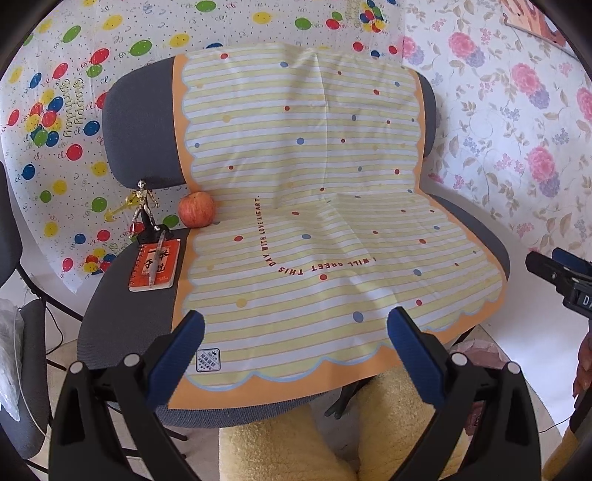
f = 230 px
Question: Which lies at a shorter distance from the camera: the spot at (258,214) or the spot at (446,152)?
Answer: The spot at (258,214).

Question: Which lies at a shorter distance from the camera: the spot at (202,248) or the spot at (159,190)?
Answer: The spot at (202,248).

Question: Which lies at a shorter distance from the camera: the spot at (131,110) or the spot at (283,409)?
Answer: The spot at (283,409).

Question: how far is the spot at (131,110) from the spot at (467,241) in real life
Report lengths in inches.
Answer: 28.7 inches.

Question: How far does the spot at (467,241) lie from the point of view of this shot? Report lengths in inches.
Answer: 15.1 inches.

